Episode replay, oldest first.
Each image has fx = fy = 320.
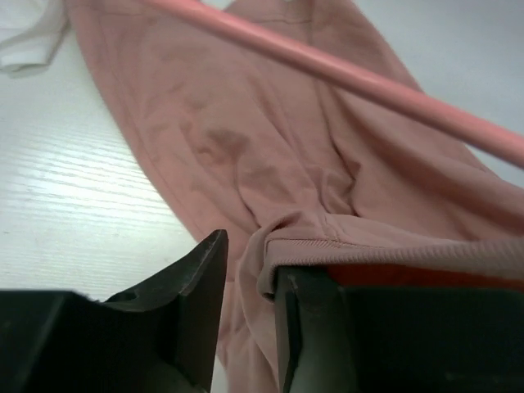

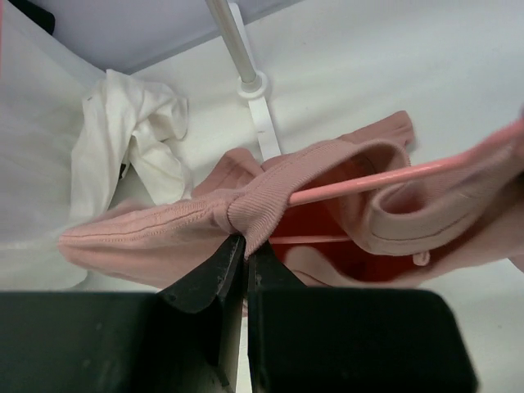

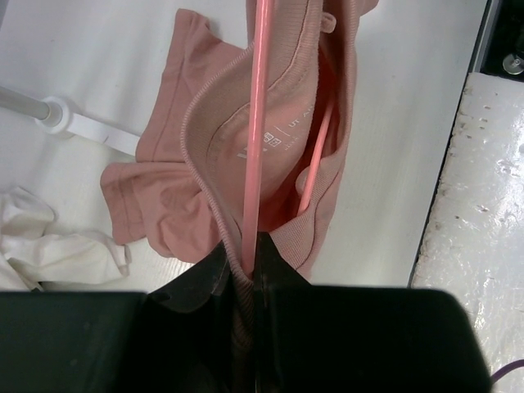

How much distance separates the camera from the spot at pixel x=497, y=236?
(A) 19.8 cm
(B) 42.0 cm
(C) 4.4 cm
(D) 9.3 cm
B
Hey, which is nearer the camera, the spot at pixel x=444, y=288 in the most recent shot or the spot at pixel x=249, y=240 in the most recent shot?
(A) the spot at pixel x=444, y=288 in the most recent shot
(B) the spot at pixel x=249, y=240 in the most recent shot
B
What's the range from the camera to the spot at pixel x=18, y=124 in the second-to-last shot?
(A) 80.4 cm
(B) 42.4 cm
B
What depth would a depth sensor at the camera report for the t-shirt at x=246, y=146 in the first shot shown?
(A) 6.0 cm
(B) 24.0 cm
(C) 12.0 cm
B
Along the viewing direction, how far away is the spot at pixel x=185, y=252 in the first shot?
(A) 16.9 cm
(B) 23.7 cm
B
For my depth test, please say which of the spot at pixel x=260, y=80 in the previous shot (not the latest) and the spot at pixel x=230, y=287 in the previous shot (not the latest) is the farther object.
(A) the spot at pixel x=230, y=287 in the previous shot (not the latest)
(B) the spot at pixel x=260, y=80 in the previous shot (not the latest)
B
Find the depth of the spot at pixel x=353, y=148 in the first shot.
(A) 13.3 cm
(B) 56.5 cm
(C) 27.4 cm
C
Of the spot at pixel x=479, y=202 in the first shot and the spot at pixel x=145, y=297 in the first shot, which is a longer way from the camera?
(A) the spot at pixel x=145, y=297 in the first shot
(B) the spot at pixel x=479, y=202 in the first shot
B
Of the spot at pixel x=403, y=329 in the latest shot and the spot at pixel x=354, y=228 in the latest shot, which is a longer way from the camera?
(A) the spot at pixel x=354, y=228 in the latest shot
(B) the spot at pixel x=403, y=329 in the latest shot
A
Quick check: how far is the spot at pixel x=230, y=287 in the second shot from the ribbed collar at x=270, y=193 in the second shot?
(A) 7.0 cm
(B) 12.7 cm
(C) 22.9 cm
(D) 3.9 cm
D
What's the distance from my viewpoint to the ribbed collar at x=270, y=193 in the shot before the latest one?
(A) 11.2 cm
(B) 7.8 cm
A
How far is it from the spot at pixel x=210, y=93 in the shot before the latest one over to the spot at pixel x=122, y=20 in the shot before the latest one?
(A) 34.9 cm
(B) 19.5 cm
B
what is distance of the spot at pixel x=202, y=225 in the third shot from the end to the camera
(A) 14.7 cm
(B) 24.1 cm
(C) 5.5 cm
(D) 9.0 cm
B
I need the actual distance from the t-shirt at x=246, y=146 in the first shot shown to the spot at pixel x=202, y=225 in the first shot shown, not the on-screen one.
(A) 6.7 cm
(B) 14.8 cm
A
